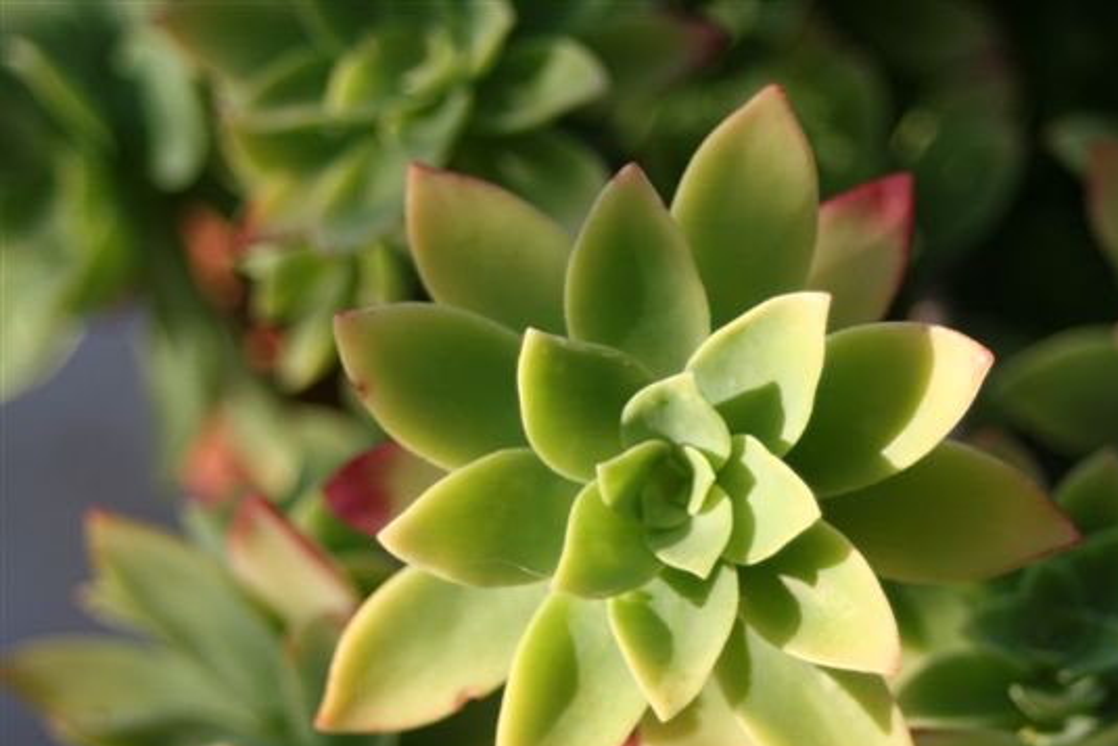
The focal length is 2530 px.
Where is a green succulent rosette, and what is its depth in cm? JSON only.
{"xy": [671, 483], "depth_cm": 37.1}
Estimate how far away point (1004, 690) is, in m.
0.39
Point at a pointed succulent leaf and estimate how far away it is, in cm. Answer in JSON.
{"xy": [951, 519], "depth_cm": 36.2}
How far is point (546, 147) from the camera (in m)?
0.44
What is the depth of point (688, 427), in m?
0.36
